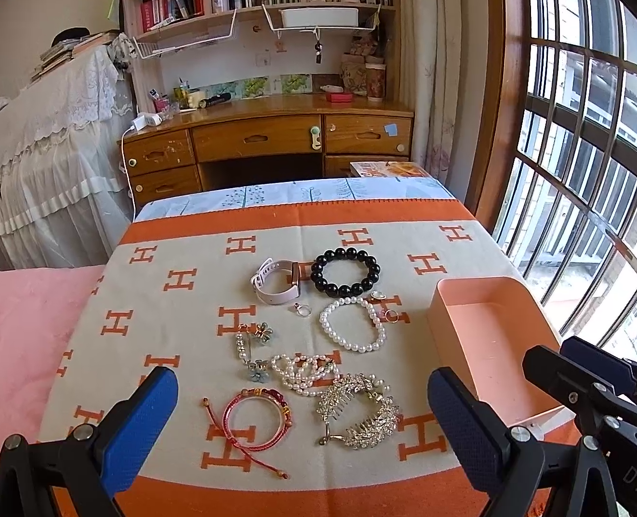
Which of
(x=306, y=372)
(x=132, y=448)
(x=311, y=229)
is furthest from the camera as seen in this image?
(x=311, y=229)

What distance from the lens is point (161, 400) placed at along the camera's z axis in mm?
86

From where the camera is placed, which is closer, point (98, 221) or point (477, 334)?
point (477, 334)

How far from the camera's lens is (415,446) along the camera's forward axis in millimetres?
212

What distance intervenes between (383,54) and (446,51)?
494 mm

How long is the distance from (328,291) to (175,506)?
0.941ft

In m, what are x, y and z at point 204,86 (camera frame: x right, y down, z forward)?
(-0.587, -0.935, 1.309)

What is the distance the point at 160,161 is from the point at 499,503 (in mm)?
1288

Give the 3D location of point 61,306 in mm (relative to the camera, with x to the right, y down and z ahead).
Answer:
(-618, 101, 510)

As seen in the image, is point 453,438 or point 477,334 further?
point 477,334

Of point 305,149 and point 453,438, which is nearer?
point 453,438

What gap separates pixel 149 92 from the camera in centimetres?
111.3

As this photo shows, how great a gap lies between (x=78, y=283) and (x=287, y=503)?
72.9 cm

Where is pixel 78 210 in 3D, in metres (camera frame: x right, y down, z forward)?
(-1.073, -0.249, 1.008)

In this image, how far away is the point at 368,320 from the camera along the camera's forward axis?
0.326m

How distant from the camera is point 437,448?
8.19 inches

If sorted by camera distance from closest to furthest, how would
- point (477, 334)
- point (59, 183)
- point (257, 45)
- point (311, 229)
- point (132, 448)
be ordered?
1. point (132, 448)
2. point (477, 334)
3. point (311, 229)
4. point (59, 183)
5. point (257, 45)

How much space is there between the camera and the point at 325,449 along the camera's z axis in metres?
0.215

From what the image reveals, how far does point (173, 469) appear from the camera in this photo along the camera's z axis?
19.0 centimetres

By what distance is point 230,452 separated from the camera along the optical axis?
0.688ft

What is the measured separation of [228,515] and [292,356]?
171mm

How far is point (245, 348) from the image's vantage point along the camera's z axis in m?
0.299

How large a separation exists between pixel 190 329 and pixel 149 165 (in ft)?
3.342
